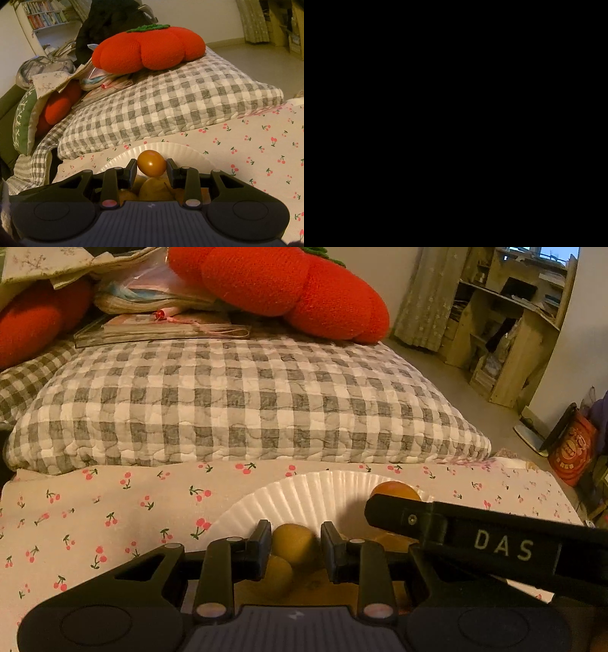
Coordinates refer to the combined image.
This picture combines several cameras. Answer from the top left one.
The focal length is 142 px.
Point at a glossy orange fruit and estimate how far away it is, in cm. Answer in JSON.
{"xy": [151, 163], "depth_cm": 13.5}
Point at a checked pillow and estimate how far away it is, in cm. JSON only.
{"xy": [170, 106], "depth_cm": 25.8}
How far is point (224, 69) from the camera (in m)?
0.251
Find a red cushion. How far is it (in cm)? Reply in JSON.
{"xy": [148, 49], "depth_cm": 29.7}
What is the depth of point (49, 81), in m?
0.430
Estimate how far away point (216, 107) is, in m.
0.233
